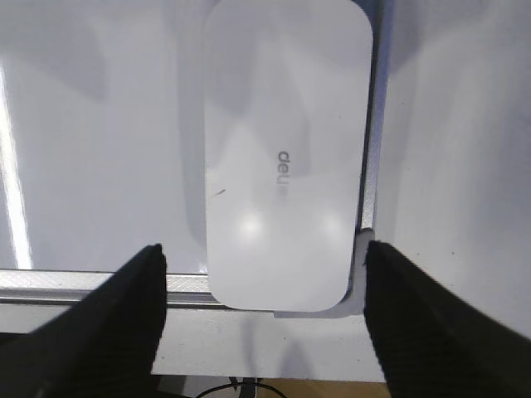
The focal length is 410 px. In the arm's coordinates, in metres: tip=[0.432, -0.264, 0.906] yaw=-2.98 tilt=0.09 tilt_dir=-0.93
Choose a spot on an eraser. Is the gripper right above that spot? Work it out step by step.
Eraser: at (285, 153)
Spot straight below the gripper: (265, 207)
Gap right in the image ≈ 0.007 m
Gap up in the image ≈ 0.022 m
Image right, in the arm's axes = (cos(yaw), sin(yaw)) = (cos(-2.98), sin(-2.98)) = (-0.987, -0.161)
Image up, in the arm's axes = (-sin(yaw), cos(yaw)) = (0.161, -0.987)
Move = gap right · image right + gap up · image up = 0.007 · (-0.987, -0.161) + 0.022 · (0.161, -0.987) = (-0.003, -0.023) m
New position = tip + move = (0.432, -0.264) + (-0.003, -0.023) = (0.429, -0.287) m
Distance to move = √((-0.003)² + (-0.023)²) = 0.023 m
Lined up (within 0.02 m)? 0.023 ≥ 0.02, so no
